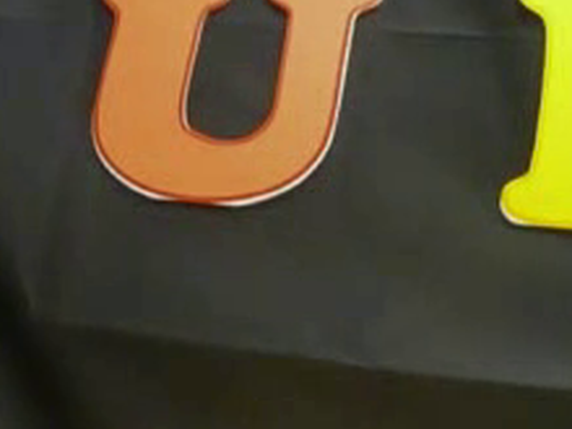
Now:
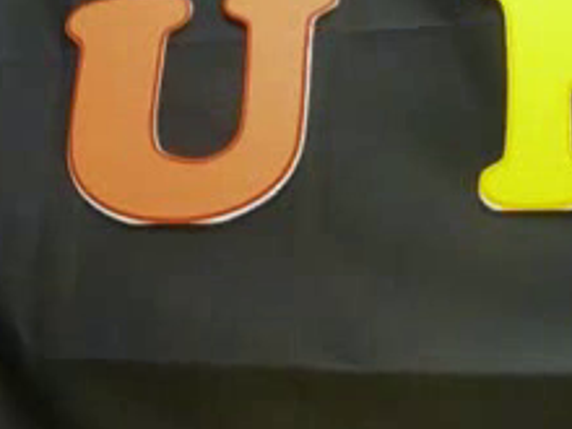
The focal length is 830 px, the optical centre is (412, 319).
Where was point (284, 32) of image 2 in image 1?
[325, 24]
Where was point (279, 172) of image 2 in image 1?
[305, 163]
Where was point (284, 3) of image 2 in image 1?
out of view
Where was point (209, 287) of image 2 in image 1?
[222, 268]
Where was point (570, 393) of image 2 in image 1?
[567, 408]
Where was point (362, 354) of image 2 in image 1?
[369, 352]
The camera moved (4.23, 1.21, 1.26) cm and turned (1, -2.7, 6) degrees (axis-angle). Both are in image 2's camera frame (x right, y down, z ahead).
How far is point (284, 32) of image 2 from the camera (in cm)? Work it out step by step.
Match in image 1: (325, 24)
Lens distortion: too large to triangulate
Depth by eye ≈ 73.5 cm
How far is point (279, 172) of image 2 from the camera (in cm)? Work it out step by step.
Match in image 1: (305, 163)
Lens distortion: too large to triangulate
Depth by eye ≈ 73.5 cm
